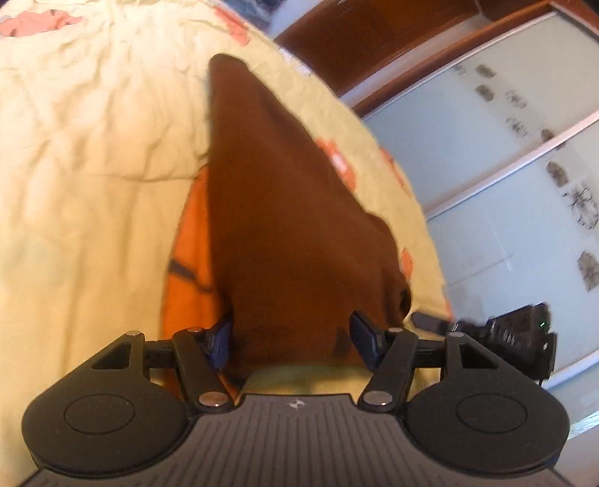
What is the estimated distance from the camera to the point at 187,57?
0.225 m

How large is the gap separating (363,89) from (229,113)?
8.699 feet

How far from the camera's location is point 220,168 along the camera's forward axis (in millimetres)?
178

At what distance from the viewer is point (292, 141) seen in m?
0.236

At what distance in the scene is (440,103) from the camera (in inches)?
45.45

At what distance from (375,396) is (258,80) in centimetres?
29.4

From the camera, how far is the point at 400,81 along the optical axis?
1292mm

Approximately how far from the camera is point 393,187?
65.1 cm

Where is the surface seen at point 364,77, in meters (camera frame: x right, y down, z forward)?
(0.665, -1.696, 2.312)

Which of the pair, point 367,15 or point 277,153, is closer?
point 277,153

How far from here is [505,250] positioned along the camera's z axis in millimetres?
789

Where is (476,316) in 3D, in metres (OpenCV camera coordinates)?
(0.624, 0.227, 0.811)

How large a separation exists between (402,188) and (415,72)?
101.6 centimetres

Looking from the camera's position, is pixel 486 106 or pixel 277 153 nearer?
pixel 277 153

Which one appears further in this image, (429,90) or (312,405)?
(429,90)

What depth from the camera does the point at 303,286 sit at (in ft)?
0.501

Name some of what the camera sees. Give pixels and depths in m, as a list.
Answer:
- bed (93, 149): 0.121 m

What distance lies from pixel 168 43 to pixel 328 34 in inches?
94.52
